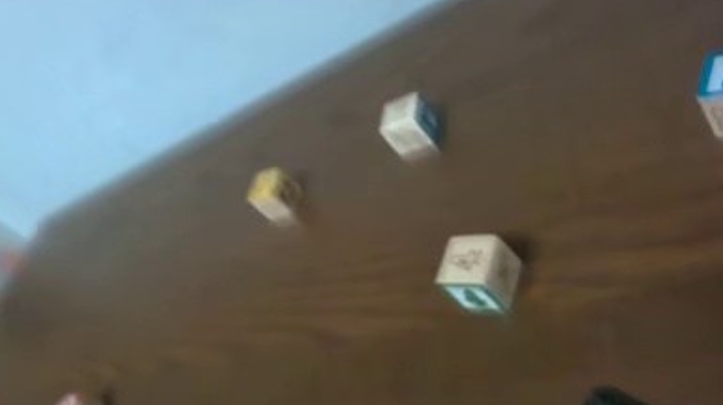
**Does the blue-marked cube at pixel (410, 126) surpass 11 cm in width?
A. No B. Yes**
A.

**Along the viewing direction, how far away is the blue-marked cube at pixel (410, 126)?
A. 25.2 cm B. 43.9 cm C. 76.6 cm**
B.

